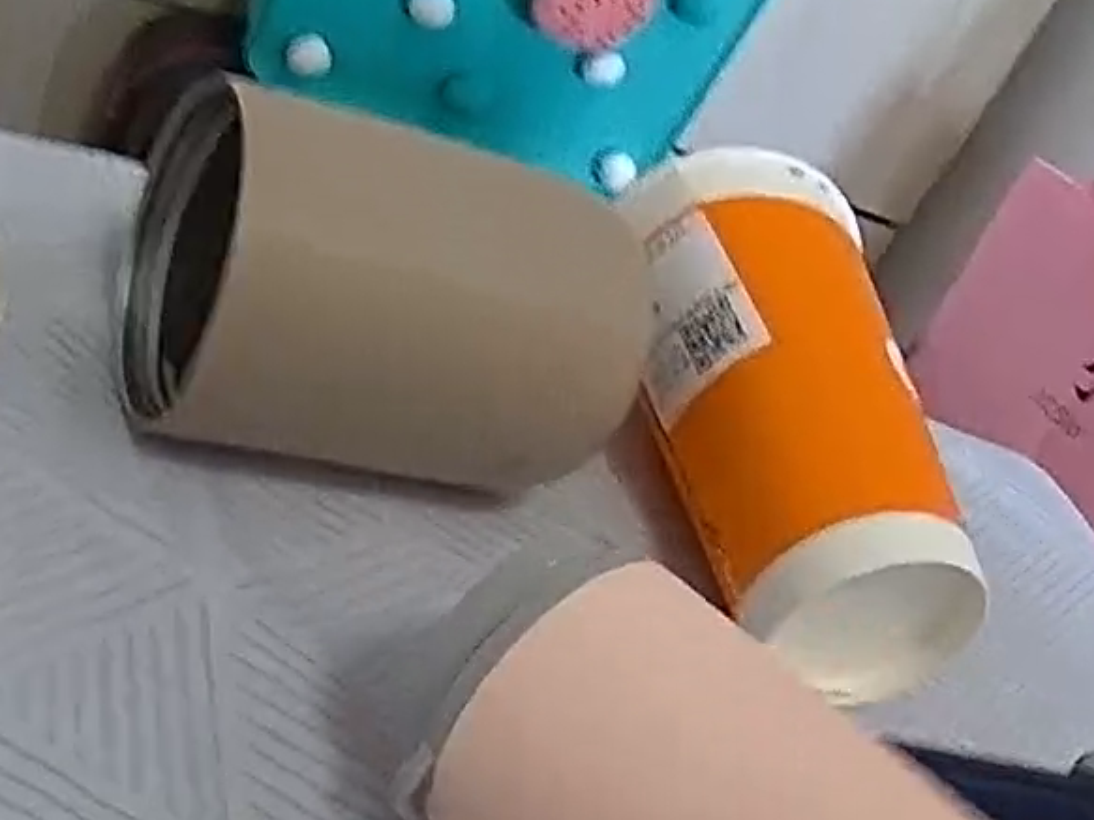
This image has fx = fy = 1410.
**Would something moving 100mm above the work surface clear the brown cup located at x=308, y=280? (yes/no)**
Yes

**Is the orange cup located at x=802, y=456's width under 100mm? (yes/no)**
Yes

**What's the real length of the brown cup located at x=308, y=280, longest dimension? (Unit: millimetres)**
115mm

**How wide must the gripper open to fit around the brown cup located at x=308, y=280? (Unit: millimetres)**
72mm

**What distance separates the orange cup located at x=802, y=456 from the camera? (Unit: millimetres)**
315mm

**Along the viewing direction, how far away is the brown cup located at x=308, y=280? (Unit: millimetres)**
256mm

